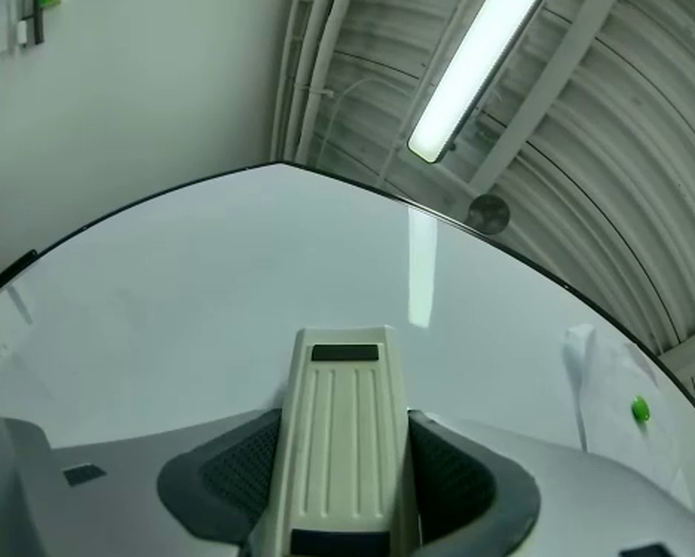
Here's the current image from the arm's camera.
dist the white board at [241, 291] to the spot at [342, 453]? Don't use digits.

Fifteen centimetres.

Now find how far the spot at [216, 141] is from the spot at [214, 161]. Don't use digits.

Sixteen centimetres.

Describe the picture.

A gripper points toward a glossy white board in a room with a ribbed, curved-looking ceiling and a bright strip light.

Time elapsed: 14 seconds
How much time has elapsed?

14 seconds have elapsed.

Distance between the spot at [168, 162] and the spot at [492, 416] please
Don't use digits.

Two hundred six centimetres.

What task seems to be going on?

The gripper seems to be working at a whiteboard, though the exact task isn't clear.

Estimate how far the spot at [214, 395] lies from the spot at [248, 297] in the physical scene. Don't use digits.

Eight centimetres.

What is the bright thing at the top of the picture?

A long ceiling light

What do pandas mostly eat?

Bamboo

